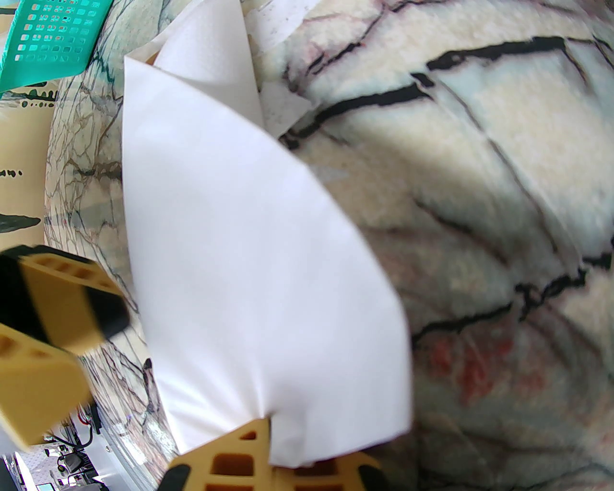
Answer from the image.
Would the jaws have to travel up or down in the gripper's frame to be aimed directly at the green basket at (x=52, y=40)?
up
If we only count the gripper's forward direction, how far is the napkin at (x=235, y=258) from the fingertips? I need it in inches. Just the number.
0.6
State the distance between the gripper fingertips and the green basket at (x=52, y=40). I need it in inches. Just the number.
13.6
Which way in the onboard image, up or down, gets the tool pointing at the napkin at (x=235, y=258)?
up
